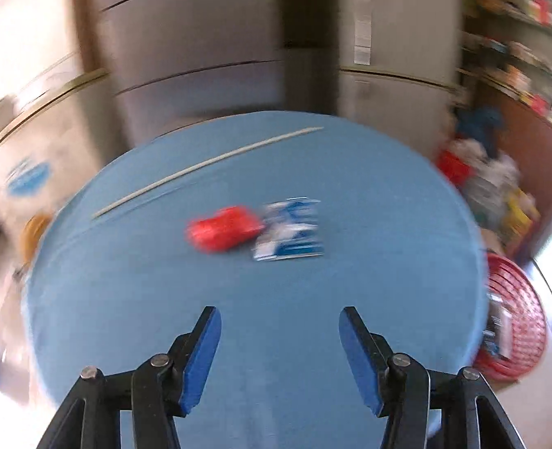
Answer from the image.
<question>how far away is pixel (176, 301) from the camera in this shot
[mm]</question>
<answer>It's roughly 273 millimeters from the lens.</answer>
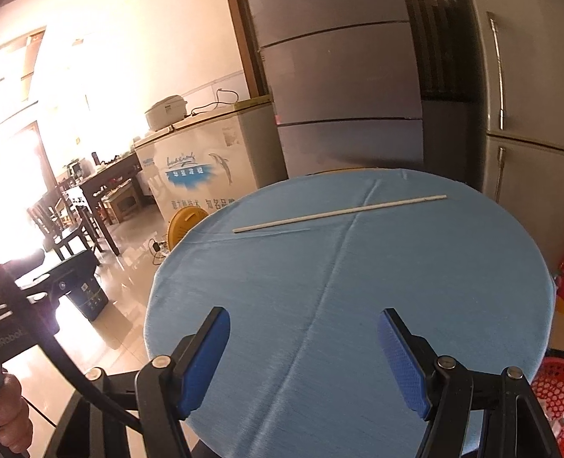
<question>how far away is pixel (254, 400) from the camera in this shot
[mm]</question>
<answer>It's roughly 285 millimeters from the lens.</answer>
